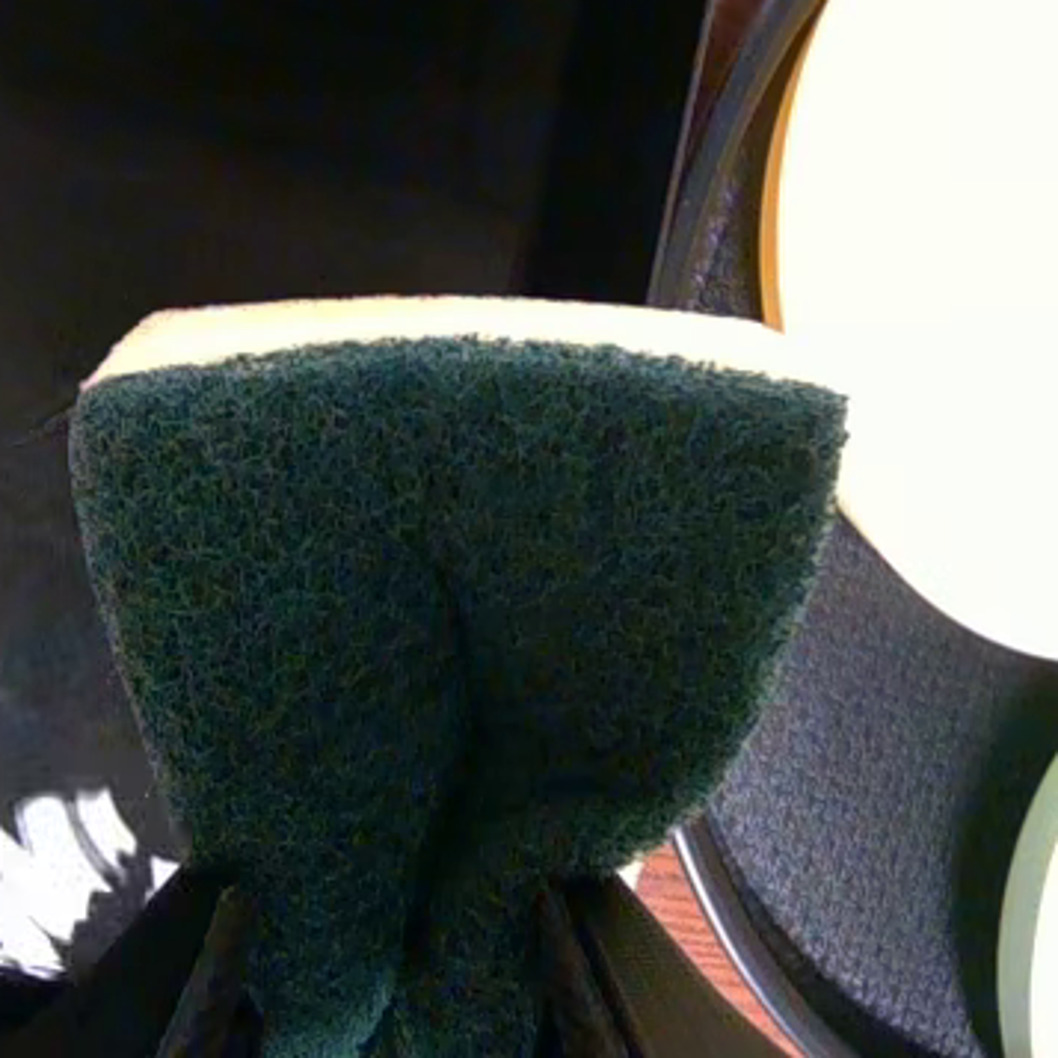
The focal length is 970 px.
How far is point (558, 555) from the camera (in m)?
0.073
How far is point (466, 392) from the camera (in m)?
0.069
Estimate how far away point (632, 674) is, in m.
0.077
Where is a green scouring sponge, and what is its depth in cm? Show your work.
Pixel: (457, 508)
Edges: (125, 678), (763, 678)
Apparent size = 763 - 125 = 638 px
True size ≈ 5.2 cm
Distance from the camera = focal length * true size / apparent size = 970 * 5.2 / 638 = 7.9 cm
